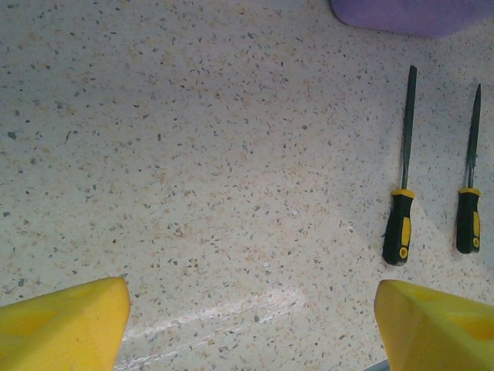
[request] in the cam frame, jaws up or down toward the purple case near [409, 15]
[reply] up
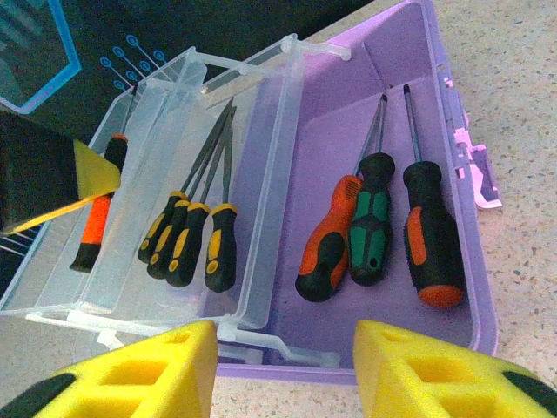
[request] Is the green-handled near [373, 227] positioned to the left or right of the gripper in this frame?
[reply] right
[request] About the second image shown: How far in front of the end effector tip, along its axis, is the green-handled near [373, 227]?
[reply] ~12.5 cm
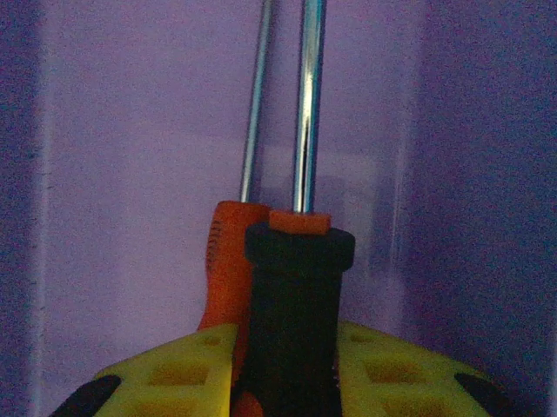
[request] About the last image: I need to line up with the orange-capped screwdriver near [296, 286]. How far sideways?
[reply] right 0.2 cm
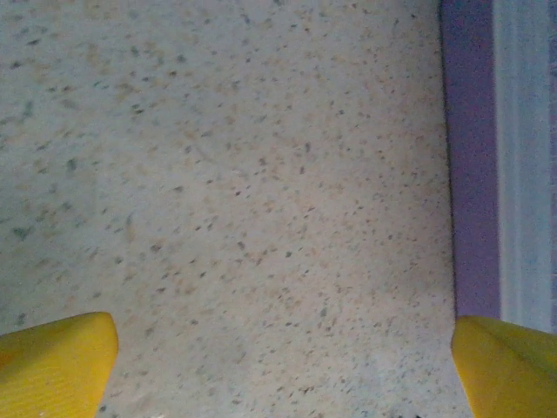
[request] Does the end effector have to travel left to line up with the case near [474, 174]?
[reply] no
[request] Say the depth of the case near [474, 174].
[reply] ~21.2 cm
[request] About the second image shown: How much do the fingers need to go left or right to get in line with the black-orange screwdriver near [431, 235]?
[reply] right 8.4 cm
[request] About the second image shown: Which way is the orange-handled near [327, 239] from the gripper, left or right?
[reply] right
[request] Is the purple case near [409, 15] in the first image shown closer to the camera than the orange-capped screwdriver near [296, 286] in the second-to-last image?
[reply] no
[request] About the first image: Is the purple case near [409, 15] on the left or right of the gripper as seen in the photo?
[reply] right
